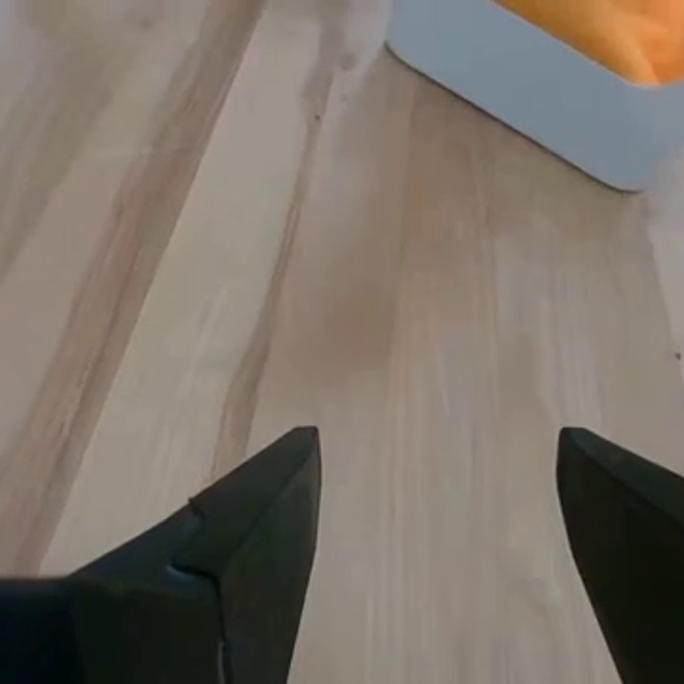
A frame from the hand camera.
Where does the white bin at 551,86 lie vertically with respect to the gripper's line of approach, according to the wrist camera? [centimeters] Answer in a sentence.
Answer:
Seen from the wrist camera, the white bin at 551,86 sits off the gripper axis vertically, at 6.9 centimetres up.
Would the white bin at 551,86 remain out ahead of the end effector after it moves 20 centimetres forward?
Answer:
Yes
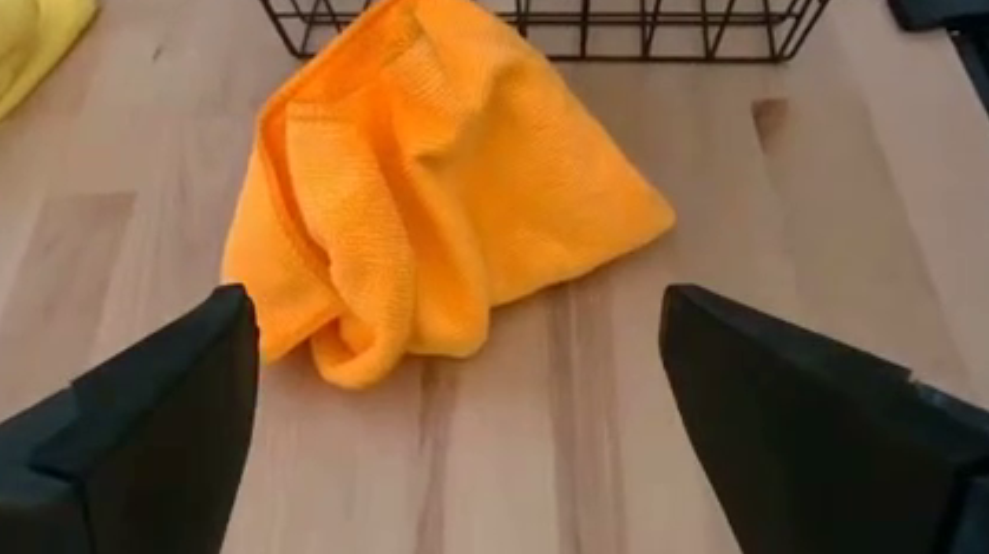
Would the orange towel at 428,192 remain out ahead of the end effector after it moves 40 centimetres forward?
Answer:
No
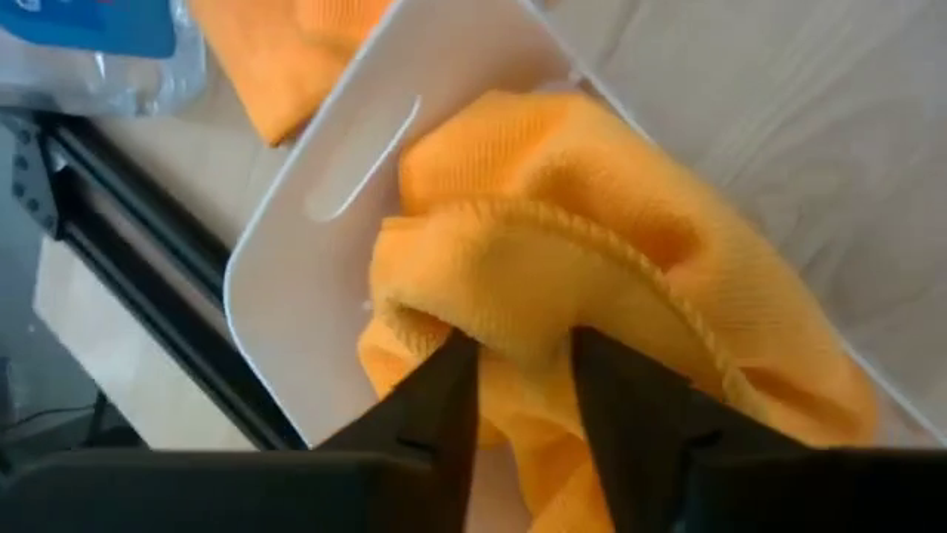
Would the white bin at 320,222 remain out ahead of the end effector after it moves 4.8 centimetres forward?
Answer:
Yes
